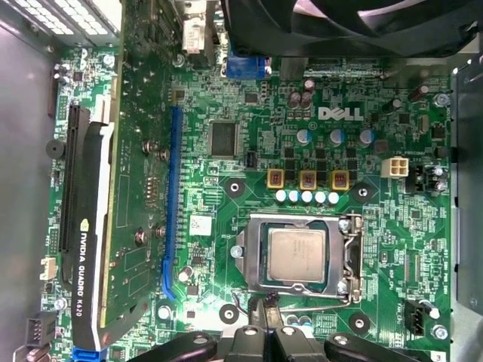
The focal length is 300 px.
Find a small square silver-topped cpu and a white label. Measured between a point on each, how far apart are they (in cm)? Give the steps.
Small square silver-topped cpu: pixel (296, 249), depth ≈ 17.0 cm
White label: pixel (200, 224), depth ≈ 18.0 cm
Difference across the image ≈ 5.7 cm
Depth difference = 18.0 - 17.0 = 1.0 cm
Total distance = √(difference across the image² + depth difference²) = √(5.7² + 1.0²) = 5.8 cm
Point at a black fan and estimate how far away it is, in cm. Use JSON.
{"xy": [285, 28], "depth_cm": 11.9}
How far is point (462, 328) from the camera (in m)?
0.17
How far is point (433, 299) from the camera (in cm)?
16.7
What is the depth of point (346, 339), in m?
0.10
